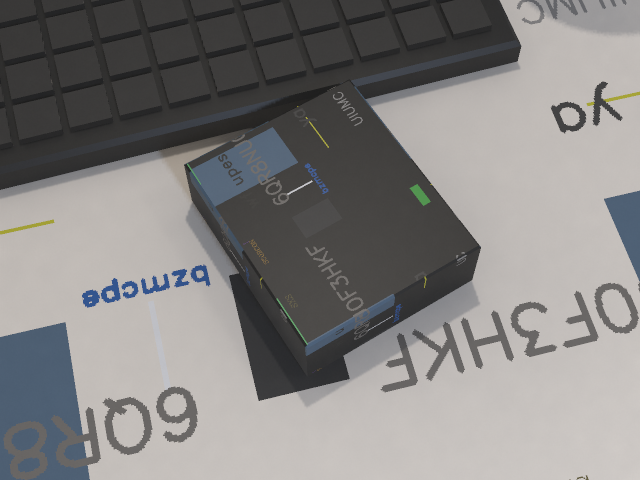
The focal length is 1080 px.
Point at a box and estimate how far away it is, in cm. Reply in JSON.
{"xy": [331, 225], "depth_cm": 37.0}
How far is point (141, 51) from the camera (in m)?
0.418
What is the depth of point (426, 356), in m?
0.377
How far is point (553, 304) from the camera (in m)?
0.386
